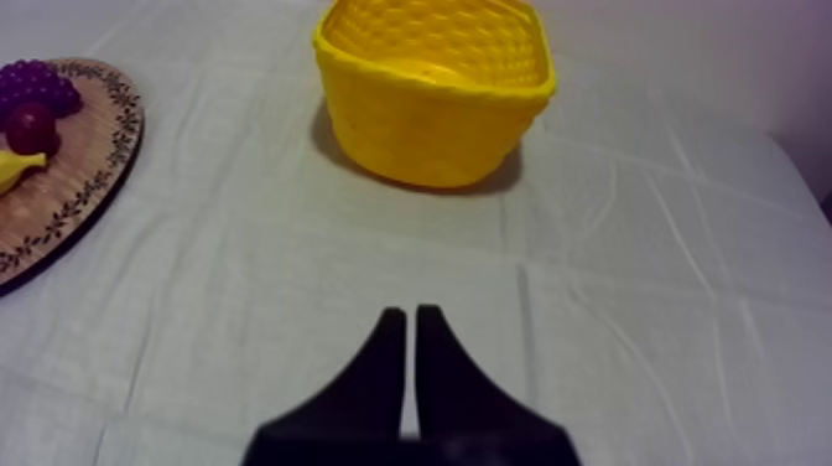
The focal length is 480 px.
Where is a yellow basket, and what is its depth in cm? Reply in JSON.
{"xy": [452, 83], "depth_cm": 29.1}
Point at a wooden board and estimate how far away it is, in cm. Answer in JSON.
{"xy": [53, 206], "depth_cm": 27.5}
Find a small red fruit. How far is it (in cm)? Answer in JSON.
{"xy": [30, 123], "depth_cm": 28.0}
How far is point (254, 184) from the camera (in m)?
0.343
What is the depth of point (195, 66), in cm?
42.7
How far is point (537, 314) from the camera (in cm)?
32.5
